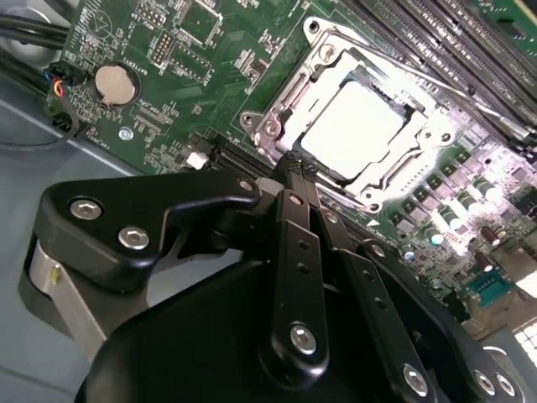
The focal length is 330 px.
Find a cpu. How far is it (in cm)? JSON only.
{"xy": [360, 126], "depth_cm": 17.3}
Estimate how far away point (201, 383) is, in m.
0.054
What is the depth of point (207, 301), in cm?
7.0
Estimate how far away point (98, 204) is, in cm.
7.6
